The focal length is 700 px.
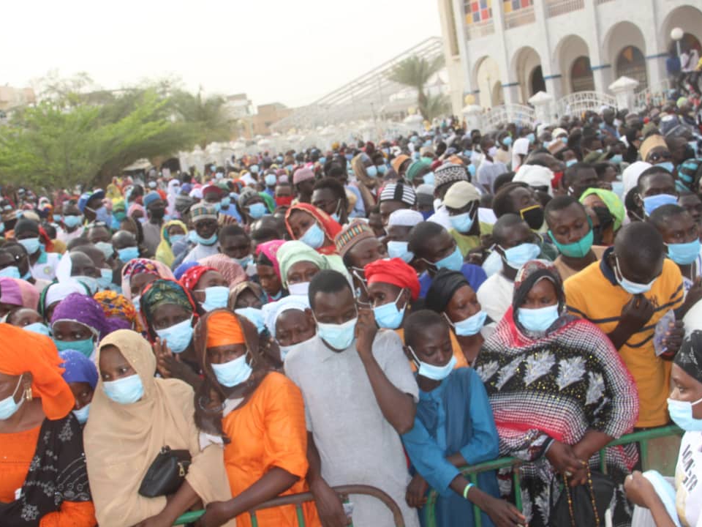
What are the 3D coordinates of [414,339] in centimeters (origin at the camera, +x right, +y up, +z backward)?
(27, -32, -292)

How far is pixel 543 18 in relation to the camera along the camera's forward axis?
31929 millimetres

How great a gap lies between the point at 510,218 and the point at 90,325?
251cm

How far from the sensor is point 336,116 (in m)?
46.6

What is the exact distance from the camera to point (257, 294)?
4.27 metres

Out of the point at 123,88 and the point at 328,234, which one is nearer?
the point at 328,234

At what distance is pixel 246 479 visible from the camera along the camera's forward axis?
2.95 meters

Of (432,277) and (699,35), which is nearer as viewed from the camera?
(432,277)

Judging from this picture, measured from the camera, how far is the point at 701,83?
1852 cm

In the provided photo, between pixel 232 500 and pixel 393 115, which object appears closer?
pixel 232 500

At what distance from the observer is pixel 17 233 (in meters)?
7.00

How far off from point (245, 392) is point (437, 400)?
0.83 m

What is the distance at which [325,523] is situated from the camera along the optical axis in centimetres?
286

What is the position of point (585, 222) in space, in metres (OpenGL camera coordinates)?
(1.34, 0.24, -3.96)

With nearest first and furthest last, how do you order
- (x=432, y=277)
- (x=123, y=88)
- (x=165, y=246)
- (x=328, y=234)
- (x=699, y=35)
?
1. (x=432, y=277)
2. (x=328, y=234)
3. (x=165, y=246)
4. (x=699, y=35)
5. (x=123, y=88)

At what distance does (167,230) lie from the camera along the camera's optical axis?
307 inches

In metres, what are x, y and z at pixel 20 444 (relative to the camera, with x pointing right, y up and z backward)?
(-1.43, -0.78, -3.01)

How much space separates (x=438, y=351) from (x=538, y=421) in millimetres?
504

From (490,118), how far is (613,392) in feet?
89.6

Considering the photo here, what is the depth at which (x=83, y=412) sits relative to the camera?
3.19m

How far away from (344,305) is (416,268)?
157 centimetres

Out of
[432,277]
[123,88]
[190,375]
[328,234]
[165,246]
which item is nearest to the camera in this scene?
[190,375]

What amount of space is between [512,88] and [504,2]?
4.05 metres
